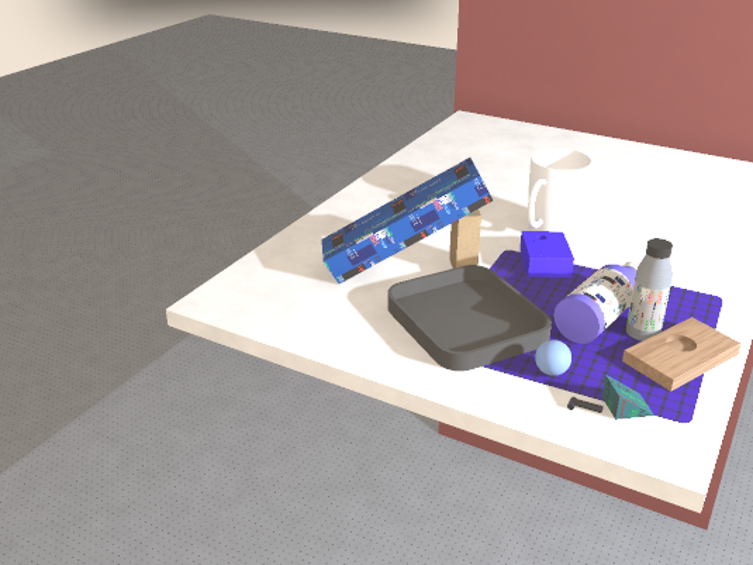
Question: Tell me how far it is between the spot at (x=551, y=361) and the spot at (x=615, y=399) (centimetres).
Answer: roughly 9 centimeters

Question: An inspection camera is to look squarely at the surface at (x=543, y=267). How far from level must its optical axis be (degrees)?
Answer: roughly 0°

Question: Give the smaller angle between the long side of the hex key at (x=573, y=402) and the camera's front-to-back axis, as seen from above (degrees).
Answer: roughly 64°

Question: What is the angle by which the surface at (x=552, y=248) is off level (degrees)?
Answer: roughly 0°

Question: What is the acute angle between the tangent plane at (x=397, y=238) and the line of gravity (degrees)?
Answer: roughly 0°

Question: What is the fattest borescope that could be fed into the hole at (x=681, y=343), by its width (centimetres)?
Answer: roughly 4 centimeters

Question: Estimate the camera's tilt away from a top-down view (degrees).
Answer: roughly 60°

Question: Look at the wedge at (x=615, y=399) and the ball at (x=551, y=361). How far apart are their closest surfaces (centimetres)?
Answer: roughly 5 centimeters

